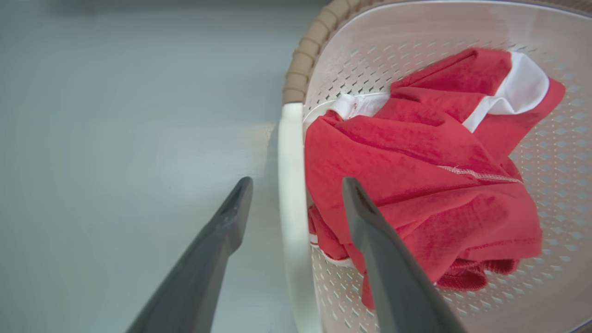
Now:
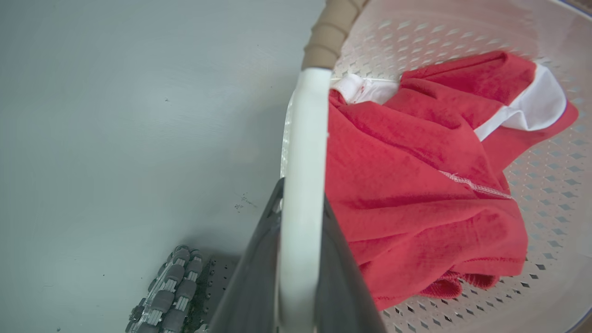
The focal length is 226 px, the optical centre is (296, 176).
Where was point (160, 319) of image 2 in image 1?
out of view
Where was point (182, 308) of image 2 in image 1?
out of view
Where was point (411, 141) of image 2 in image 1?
moved
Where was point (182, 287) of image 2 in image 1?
out of view
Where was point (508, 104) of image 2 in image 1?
moved
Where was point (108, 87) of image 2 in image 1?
[98, 309]
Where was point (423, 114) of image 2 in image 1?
moved
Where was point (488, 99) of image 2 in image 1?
moved
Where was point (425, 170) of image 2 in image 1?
moved
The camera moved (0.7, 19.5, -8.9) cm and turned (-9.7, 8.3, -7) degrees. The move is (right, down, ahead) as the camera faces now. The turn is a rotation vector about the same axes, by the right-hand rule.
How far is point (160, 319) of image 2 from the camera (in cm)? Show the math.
Match in image 1: out of view, so can't triangulate
Depth ≈ 25.8 cm
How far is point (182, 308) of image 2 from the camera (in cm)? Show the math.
Match in image 1: out of view, so can't triangulate
Depth ≈ 28.3 cm
